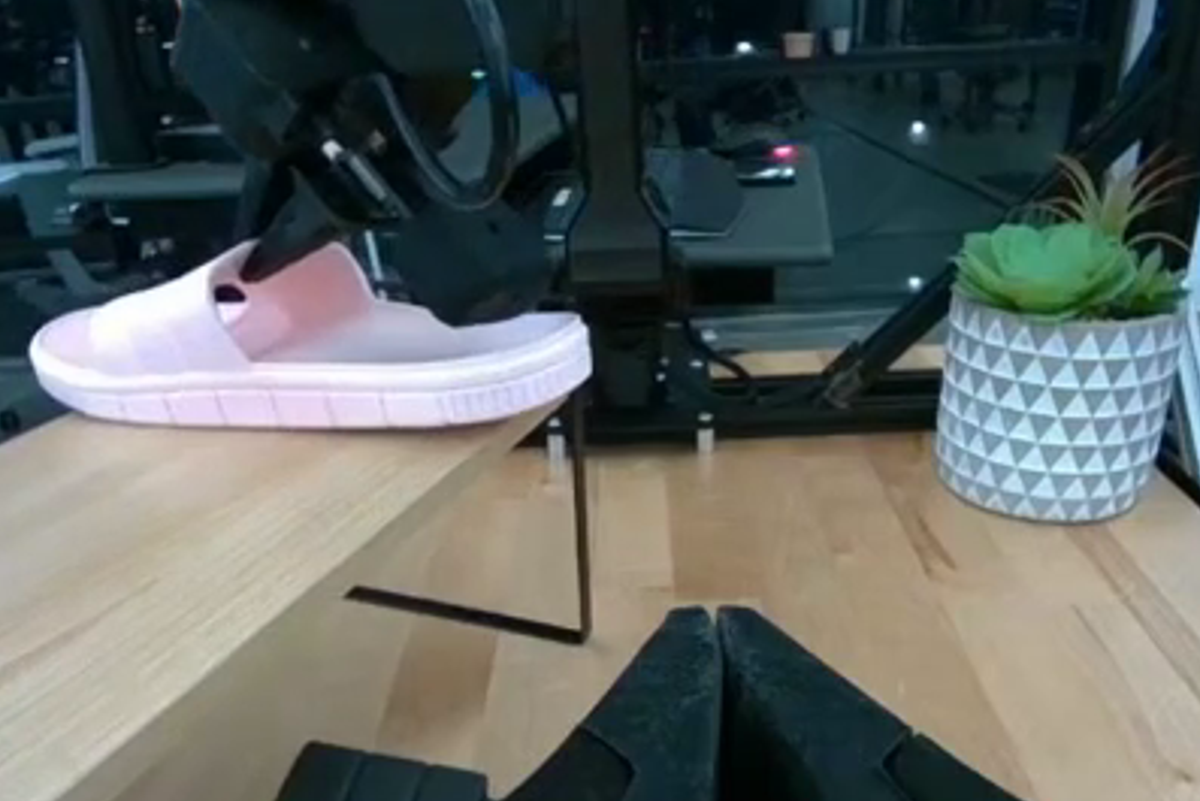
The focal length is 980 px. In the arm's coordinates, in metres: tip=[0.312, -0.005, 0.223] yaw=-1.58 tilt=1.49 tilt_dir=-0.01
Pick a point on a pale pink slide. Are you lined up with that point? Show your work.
Pale pink slide: pixel (170, 379)
Going straight down, the gripper lands: below the picture
Offset right in the picture ≈ -0.197 m
Offset up in the picture ≈ 0.286 m
Picture right, in the arm's axes = (cos(yaw), sin(yaw)) = (cos(-1.58), sin(-1.58)) = (-0.009, -1.000)
Picture up, in the arm's axes = (-sin(yaw), cos(yaw)) = (1.000, -0.009)
Move = offset right · picture right + offset up · picture up = -0.197 · (-0.009, -1.000) + 0.286 · (1.000, -0.009) = (0.288, 0.194) m
Target = tip + move = (0.312, -0.005) + (0.288, 0.194) = (0.600, 0.189) m
Distance to move = √(0.288² + 0.194²) = 0.347 m
Lined up (within 0.02 m)? 0.347 ≥ 0.02, so no
